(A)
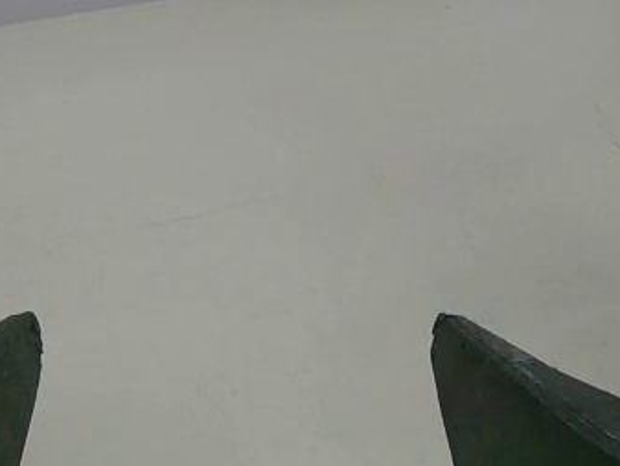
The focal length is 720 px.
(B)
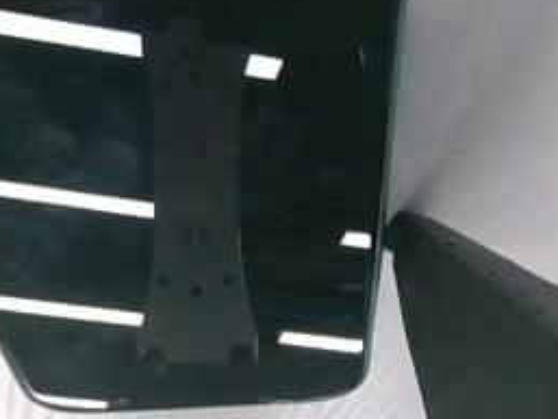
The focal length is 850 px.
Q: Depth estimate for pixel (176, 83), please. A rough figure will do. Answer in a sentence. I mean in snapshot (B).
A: The depth is 4 inches.
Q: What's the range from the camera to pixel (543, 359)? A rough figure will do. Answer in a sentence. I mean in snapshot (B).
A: That's 4 inches.
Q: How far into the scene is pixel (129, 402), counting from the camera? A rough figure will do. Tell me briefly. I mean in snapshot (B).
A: Somewhere near 7 inches.
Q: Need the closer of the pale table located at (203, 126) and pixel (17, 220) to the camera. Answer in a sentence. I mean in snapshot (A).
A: That would be pixel (17, 220).
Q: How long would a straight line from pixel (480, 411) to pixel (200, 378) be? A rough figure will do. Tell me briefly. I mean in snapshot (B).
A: Straight line: 3 inches.
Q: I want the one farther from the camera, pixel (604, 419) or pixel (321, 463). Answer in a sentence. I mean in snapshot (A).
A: Pixel (321, 463) is further.
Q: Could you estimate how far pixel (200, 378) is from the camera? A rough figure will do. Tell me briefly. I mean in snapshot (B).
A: Estimated at 7 inches.
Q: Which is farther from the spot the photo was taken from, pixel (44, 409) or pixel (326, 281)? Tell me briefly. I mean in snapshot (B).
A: pixel (44, 409)
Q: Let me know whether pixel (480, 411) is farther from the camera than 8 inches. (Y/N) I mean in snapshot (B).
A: N
